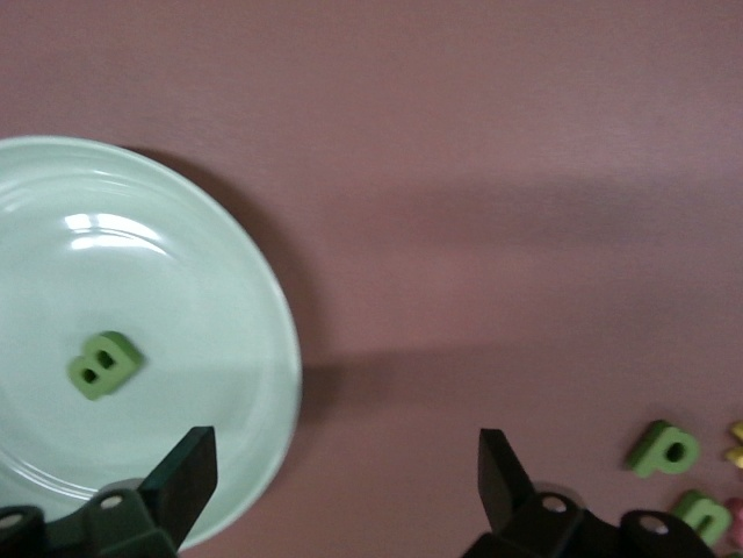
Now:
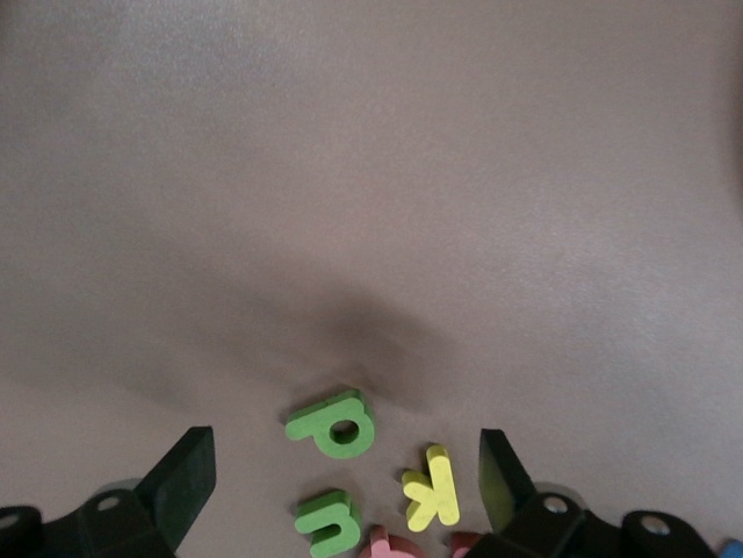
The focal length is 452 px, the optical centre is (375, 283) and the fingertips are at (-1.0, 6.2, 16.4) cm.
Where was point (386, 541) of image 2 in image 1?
out of view
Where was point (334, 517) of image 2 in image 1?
[704, 511]
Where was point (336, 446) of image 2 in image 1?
[674, 465]
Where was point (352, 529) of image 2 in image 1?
[720, 512]
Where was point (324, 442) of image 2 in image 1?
[664, 466]
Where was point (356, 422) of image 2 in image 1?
[680, 441]
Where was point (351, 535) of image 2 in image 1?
[722, 516]
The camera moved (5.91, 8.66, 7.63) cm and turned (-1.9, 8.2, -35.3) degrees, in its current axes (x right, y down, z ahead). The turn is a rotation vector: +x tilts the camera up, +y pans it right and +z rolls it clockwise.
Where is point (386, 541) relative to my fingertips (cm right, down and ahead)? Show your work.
Same point in image 1: out of view, so can't triangulate
Depth ≈ 18.9 cm
Right of the camera = (x - centre x) × depth / focal length = (386 - 375) × 18.9 / 452 = 0.5 cm
Down from the camera = (y - centre y) × depth / focal length = (541 - 283) × 18.9 / 452 = 10.8 cm
Offset = (right, down, depth) - fingertips = (0.5, 10.8, 18.9) - (-1.0, 6.2, 16.4) = (1.5, 4.6, 2.5) cm
Between the fingers? no
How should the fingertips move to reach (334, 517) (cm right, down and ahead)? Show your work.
Same point in image 1: (704, 511)
Lens distortion: small
Without the rotation = (704, 511) rotated by (1.9, -8.2, 35.3) degrees = (446, 597)
Shift in x = 446 - 334 = 112 px
Pixels from centre = 446 - 375 = 71 px
Depth = (focal length × move right - pixels from centre × move ahead) / shift = (452 × 5.91 - 71 × 7.63) / 112 = (2671.32 - 541.73) / 112 = 2129.59 / 112 = 19.0 cm
Right of the camera = (x - centre x) × depth / focal length = (334 - 375) × 19.0 / 452 = -1.7 cm
Down from the camera = (y - centre y) × depth / focal length = (517 - 283) × 19.0 / 452 = 9.8 cm
Offset = (right, down, depth) - fingertips = (-1.7, 9.8, 19.0) - (-1.0, 6.2, 16.4) = (-0.7, 3.6, 2.6) cm
Between the fingers? no
